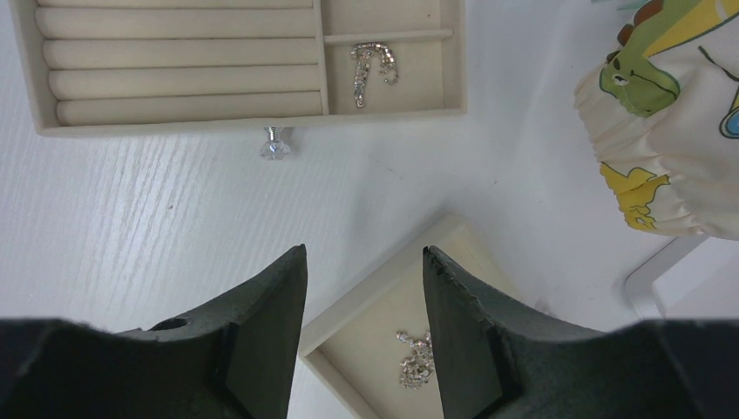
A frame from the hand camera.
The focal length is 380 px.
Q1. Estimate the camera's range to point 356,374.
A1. 0.263 m

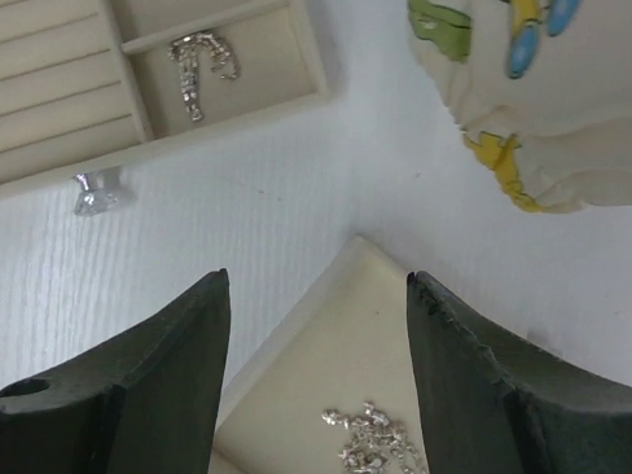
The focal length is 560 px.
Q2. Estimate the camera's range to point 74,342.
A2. 0.272 m

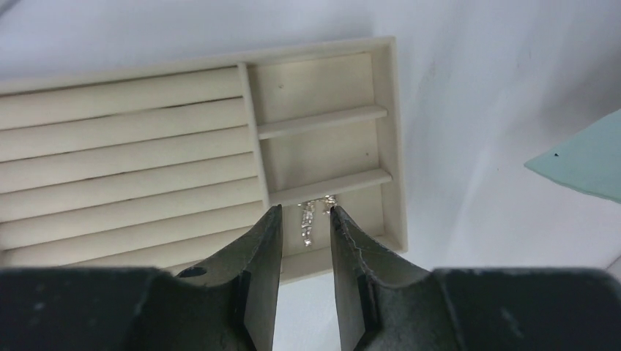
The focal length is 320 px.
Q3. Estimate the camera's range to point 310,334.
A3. 0.237 m

